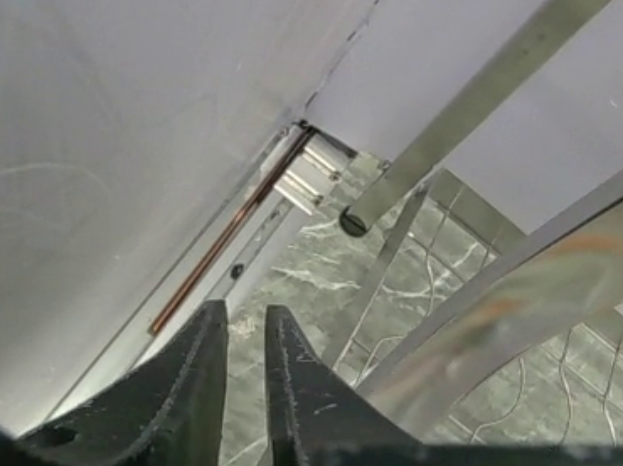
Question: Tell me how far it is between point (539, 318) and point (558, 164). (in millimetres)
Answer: 330 mm

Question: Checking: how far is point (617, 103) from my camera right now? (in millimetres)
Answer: 411 mm

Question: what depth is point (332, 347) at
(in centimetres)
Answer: 42.5 cm

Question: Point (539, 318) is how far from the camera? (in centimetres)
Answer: 15.8 cm

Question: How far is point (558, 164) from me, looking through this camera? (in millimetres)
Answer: 460 mm

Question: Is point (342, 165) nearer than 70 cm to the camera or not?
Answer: yes

